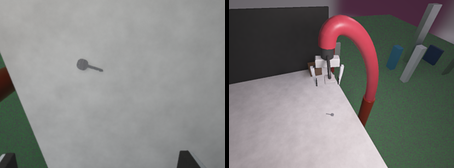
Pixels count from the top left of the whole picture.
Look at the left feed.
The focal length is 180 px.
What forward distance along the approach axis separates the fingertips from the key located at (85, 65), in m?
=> About 0.257 metres
